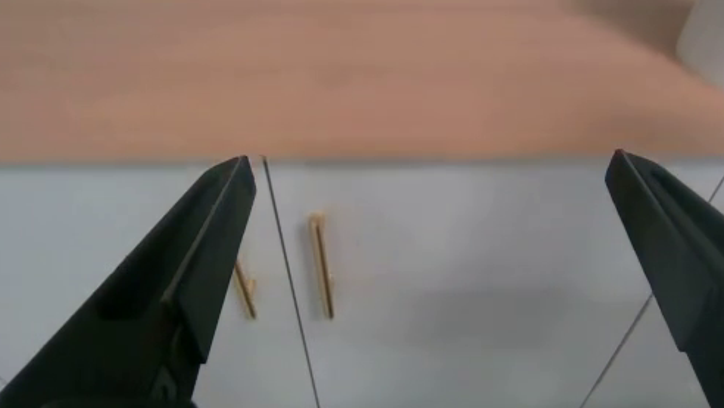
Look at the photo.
The camera's distance to the surface at x=256, y=352 is greater than its distance to the surface at x=202, y=64 by 7 inches.
The camera's distance to the surface at x=295, y=41 is greater than its distance to the surface at x=581, y=177 by 3 inches.
The camera's distance to the surface at x=346, y=257 is greater than its distance to the surface at x=545, y=99 by 3 inches.
The camera sees the surface at x=361, y=243 at a depth of 17 inches.
From the surface at x=256, y=352 to the surface at x=581, y=177 it is 17 inches.
Measured in 3D, the distance from the surface at x=361, y=243 to the surface at x=295, y=41 is 8 inches.
The distance from the surface at x=346, y=257 to the surface at x=545, y=99 is 9 inches.
